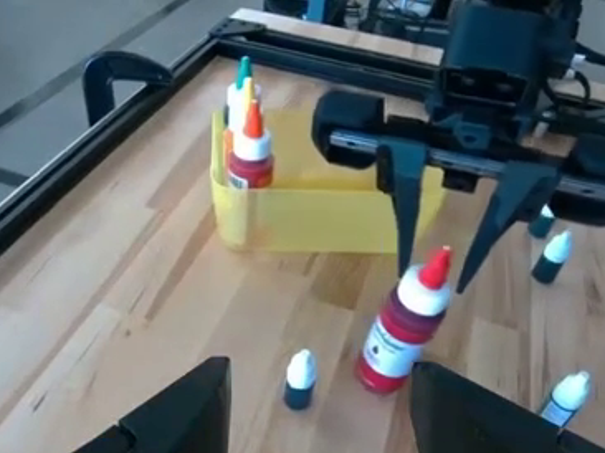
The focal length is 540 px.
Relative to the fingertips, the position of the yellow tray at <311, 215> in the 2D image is higher.
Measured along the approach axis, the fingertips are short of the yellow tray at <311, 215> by 324 mm.
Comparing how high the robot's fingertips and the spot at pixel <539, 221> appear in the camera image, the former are lower.
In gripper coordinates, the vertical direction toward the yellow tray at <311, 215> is down.
